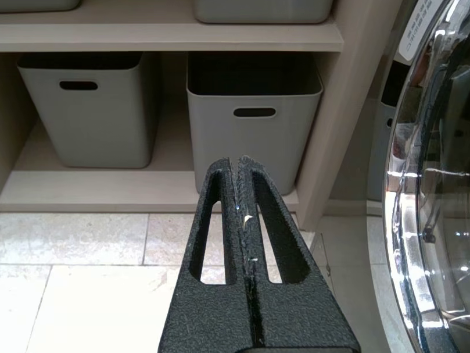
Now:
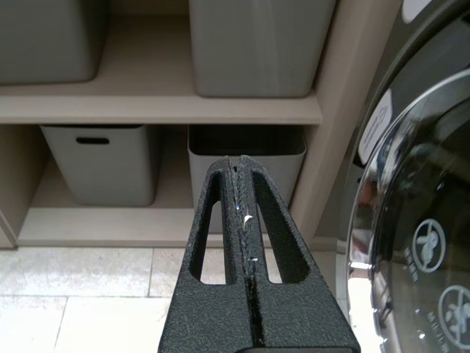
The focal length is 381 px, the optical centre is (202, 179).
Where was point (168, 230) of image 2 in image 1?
[166, 193]
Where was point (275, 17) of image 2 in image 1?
out of view
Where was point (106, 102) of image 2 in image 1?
[92, 29]
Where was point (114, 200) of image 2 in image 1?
[105, 162]
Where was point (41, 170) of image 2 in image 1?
[27, 132]
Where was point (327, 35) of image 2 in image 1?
out of view
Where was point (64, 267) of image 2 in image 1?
[49, 234]
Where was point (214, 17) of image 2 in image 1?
out of view
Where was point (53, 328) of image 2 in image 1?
[34, 298]
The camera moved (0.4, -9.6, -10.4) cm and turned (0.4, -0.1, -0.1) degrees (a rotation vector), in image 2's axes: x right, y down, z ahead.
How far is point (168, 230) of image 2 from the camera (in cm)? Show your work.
Match in image 1: (166, 193)
Lens distortion: small
Without the rotation = (166, 193) rotated by (-0.4, 0.1, 0.1) degrees = (167, 196)
Shift in y = 196 - 230 = -34 px
Pixels from centre = 196 - 179 = 17 px
Depth = (focal length * move down - pixels from centre * move ahead) / shift = (381 * (-9.6) - 17 * (-10.4)) / (-34) = (-3657.6 - (-176.8)) / (-34) = -3480.8 / (-34) = 102.4 cm
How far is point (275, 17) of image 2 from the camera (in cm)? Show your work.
Match in image 1: out of view, so can't triangulate
Depth: about 61.4 cm
